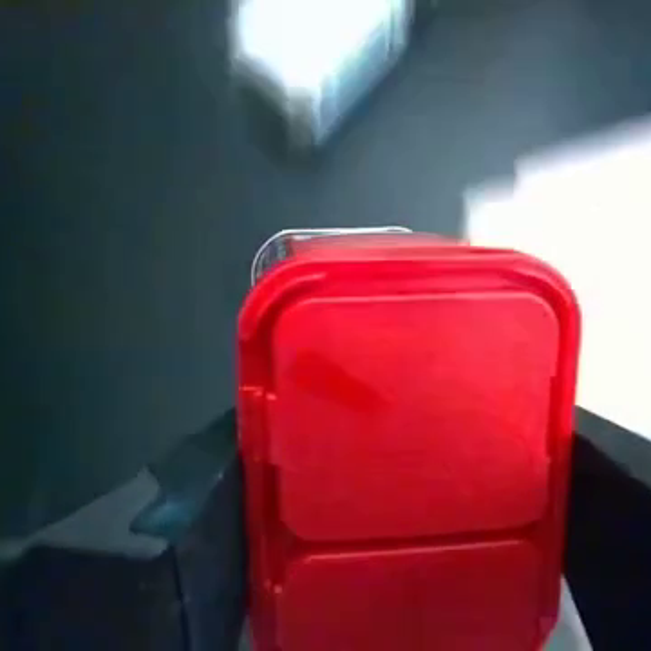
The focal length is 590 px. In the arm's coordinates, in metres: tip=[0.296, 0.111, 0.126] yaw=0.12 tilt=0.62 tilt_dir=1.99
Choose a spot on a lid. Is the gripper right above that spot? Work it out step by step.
Lid: pixel (407, 272)
Going straight down, the gripper lands at: (398, 426)
Error right in the image ≈ 0.006 m
Error up in the image ≈ 0.017 m
Image right, in the arm's axes = (cos(yaw), sin(yaw)) = (cos(0.12), sin(0.12)) = (0.993, 0.120)
Image up, in the arm's axes = (-sin(yaw), cos(yaw)) = (-0.120, 0.993)
Move = error right × image right + error up × image up = 0.006 × (0.993, 0.120) + 0.017 × (-0.120, 0.993) = (0.004, 0.018) m
Target = tip + move = (0.296, 0.111) + (0.004, 0.018) = (0.300, 0.129) m
Length of the move = √(0.004² + 0.018²) = 0.018 m
Lined up (within 0.02 m)? 0.018 < 0.02, so yes
